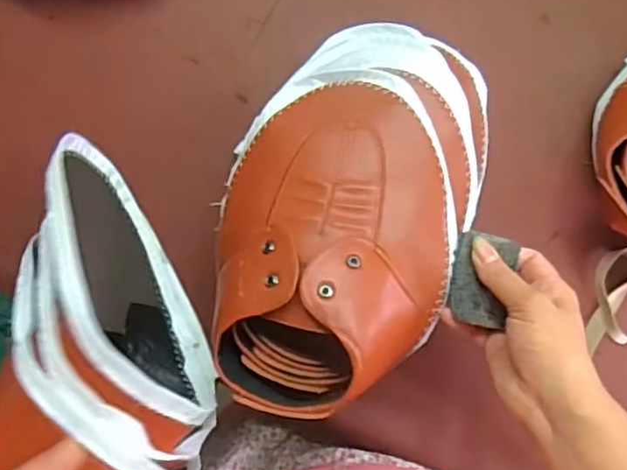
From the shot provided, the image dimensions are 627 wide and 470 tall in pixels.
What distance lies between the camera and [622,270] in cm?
54.9

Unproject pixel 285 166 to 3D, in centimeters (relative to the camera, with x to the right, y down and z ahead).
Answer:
(-2.1, -5.1, 46.7)

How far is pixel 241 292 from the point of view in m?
0.439

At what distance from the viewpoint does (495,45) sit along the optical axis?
568 mm

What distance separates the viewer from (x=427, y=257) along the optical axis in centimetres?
44.3

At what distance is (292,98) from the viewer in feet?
1.592

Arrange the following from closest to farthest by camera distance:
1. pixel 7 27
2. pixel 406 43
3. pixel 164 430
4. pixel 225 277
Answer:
1. pixel 164 430
2. pixel 225 277
3. pixel 406 43
4. pixel 7 27

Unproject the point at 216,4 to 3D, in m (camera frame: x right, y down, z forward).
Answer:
(-0.091, -0.218, 0.593)

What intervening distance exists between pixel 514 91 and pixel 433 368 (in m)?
0.266

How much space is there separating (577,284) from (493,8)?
0.262 meters

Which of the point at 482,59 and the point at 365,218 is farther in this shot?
the point at 482,59

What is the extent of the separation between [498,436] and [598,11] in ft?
1.309

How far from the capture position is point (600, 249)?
0.546 meters

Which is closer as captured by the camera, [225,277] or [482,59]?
[225,277]

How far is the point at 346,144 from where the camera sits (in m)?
0.462

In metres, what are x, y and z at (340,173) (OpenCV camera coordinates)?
(0.020, -0.045, 0.456)

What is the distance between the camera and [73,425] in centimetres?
35.4

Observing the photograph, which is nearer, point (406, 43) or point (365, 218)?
point (365, 218)

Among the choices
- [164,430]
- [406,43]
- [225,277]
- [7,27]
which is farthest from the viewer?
[7,27]

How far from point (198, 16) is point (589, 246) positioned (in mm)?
421

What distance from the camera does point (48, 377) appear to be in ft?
1.174

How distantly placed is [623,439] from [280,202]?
27.1 centimetres

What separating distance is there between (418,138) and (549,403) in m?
0.204
